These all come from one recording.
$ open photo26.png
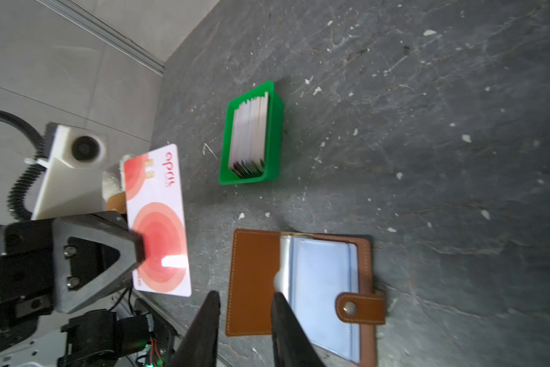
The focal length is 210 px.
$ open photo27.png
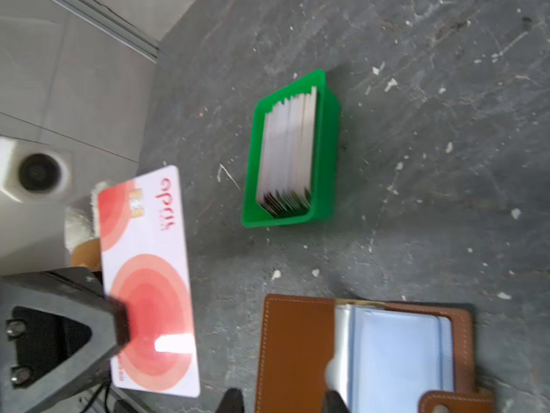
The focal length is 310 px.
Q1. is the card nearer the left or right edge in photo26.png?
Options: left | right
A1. left

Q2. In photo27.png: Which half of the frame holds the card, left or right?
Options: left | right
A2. left

